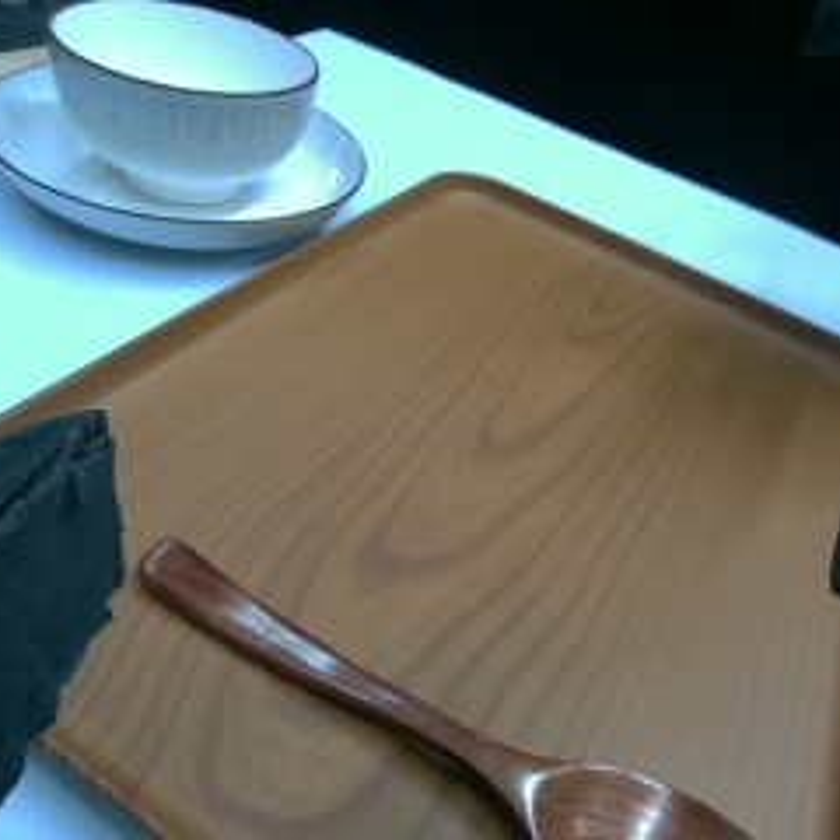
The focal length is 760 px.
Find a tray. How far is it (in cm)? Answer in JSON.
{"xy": [495, 442], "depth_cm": 28.9}
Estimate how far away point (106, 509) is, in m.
0.083
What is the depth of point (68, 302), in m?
0.298
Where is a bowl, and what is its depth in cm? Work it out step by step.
Position in the image: (155, 117)
Edges: (61, 101), (313, 101)
Size in pixels = 313 − 61 = 252 px
Physical size ≈ 10.4 cm
Distance = focal length × physical size / size in pixels = 760 × 10.4 / 252 = 31.4 cm
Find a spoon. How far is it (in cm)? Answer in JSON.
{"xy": [568, 796], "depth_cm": 18.6}
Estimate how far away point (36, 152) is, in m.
0.356
